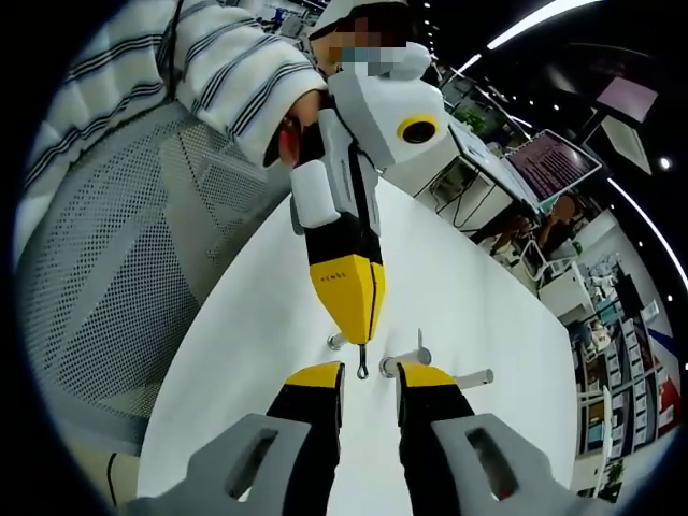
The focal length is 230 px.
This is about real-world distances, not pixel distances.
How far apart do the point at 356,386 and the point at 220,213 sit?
0.853ft

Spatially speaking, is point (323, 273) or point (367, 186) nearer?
point (323, 273)

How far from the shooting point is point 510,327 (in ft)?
1.39

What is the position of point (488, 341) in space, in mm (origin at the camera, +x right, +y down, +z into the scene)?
(245, 148, 361)

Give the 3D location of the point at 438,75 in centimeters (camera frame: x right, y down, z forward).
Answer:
(115.6, -271.4, 231.1)

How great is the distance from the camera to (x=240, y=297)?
0.705 ft

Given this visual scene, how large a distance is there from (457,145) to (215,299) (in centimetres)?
54.4

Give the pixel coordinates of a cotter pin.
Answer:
[363,368]

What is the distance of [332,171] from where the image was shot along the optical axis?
0.10 meters

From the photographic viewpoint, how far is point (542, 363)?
428 millimetres

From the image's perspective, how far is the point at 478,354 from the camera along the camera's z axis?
0.33 m

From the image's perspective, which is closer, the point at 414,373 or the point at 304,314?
the point at 414,373

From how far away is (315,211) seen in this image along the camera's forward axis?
4.09 inches

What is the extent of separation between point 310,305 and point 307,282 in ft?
0.10

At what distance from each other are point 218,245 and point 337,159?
225mm

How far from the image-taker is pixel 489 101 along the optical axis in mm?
3584

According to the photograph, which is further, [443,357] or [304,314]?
[443,357]

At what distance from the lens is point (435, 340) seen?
305 millimetres
